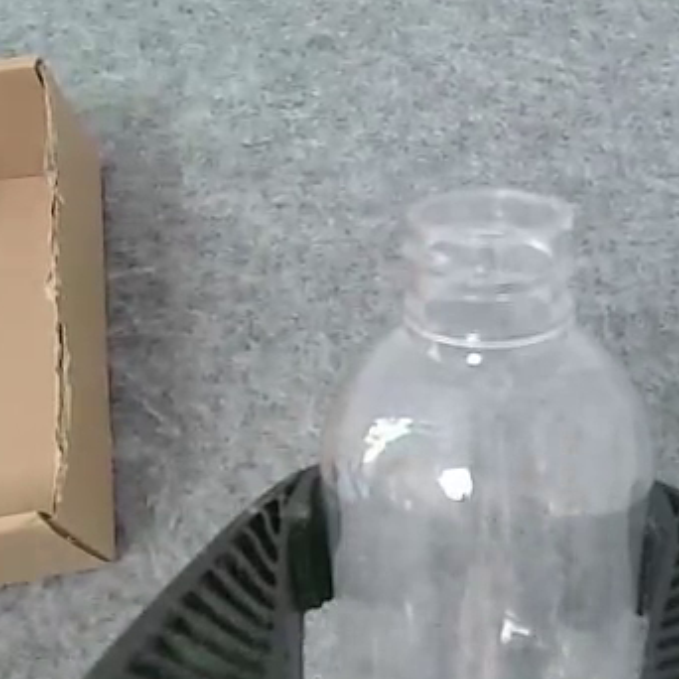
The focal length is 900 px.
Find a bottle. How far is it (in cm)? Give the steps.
Position in the image: (433, 523)
Endpoints: (330, 513), (644, 513)
Size in the image = 644 - 330 = 314 px
Real size ≈ 4.4 cm
Distance from the camera = focal length * real size / size in the image = 900 * 4.4 / 314 = 12.6 cm
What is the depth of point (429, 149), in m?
0.332
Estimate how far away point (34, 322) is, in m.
0.304
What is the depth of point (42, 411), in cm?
29.1
